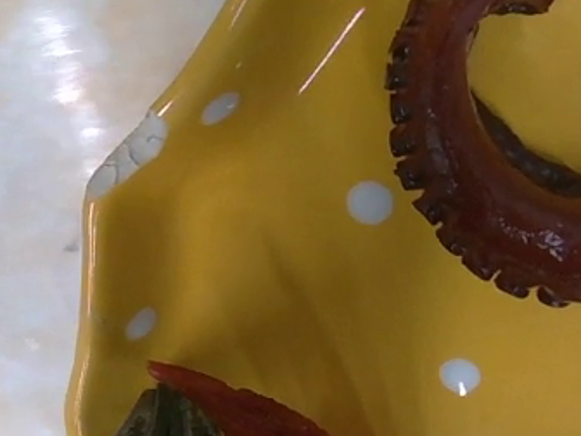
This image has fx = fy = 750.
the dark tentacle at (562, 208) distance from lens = 102 millimetres
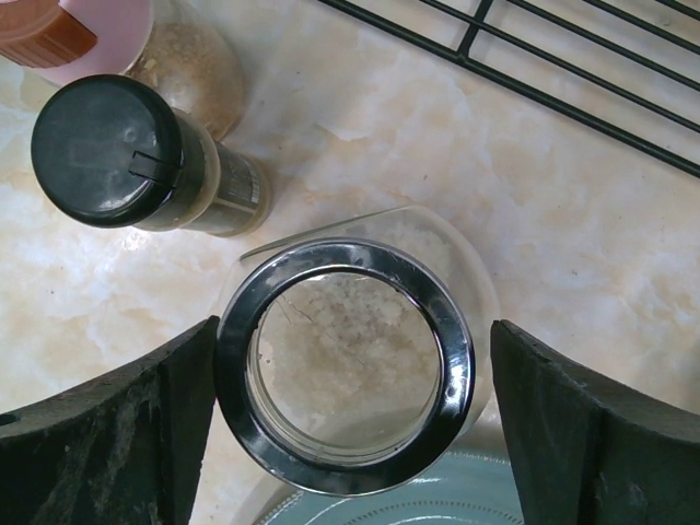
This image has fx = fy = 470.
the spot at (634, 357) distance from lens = 214 millimetres
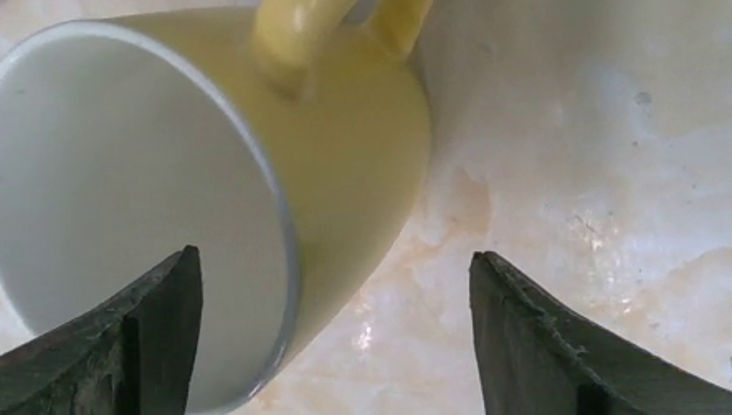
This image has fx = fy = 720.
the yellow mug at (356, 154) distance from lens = 145 millimetres
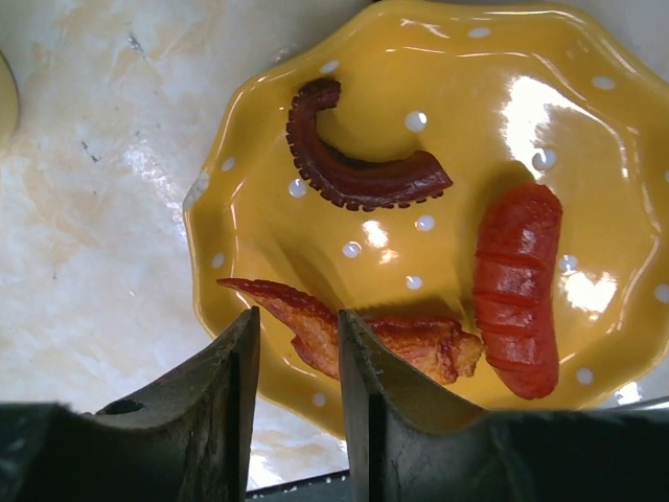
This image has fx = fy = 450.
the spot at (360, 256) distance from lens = 191 millimetres
